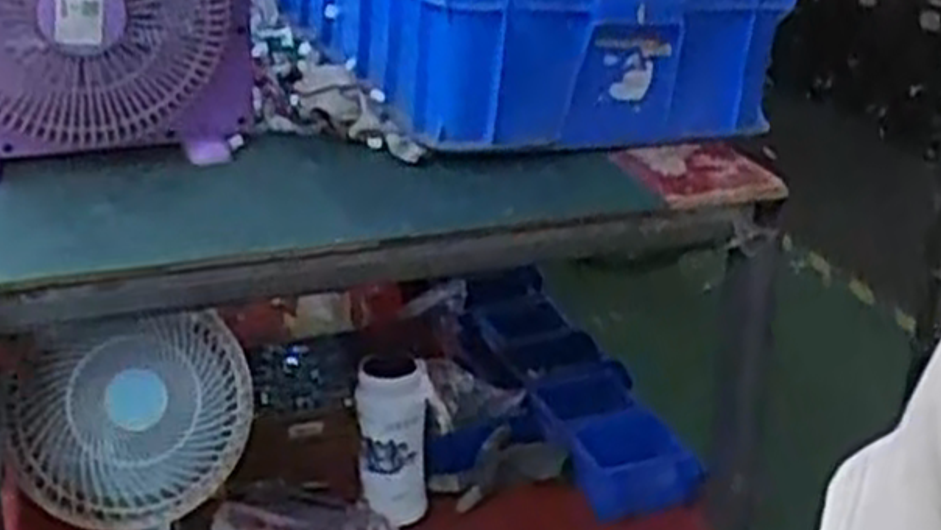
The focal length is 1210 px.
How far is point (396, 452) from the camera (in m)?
1.28
